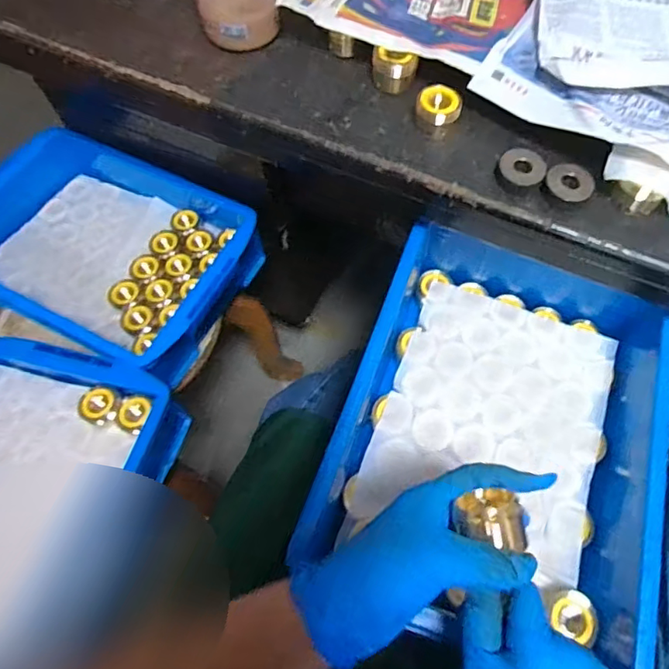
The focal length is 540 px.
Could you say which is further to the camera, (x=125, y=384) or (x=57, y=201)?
(x=57, y=201)

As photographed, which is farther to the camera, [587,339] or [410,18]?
[587,339]

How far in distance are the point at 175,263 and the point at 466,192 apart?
1.423 ft

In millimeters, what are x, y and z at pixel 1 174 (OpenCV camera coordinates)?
(-434, -217, 760)

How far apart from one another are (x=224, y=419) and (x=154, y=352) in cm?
64.6

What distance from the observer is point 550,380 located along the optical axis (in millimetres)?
545

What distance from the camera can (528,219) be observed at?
1.414 ft

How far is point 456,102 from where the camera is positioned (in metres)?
0.450

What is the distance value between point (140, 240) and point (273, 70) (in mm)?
353

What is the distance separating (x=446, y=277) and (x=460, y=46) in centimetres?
23.7

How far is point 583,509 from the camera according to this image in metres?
0.494

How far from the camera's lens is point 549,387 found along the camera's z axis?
54.2 cm

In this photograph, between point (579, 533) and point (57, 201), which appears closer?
point (579, 533)

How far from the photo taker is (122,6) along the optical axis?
1.937ft

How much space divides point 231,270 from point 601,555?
0.502 m

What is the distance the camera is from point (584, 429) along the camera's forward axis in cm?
51.9

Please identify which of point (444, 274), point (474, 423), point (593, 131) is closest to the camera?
point (593, 131)

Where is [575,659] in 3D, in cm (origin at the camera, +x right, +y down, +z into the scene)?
(13.7, 18.0, 31.5)

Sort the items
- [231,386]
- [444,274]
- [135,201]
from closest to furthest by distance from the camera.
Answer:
1. [444,274]
2. [135,201]
3. [231,386]

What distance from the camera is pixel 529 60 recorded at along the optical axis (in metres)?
0.442

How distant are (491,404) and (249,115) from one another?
360 mm

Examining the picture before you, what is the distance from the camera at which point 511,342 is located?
56.2cm

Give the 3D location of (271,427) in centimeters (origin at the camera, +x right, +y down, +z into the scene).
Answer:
(-6.7, 10.2, 65.3)
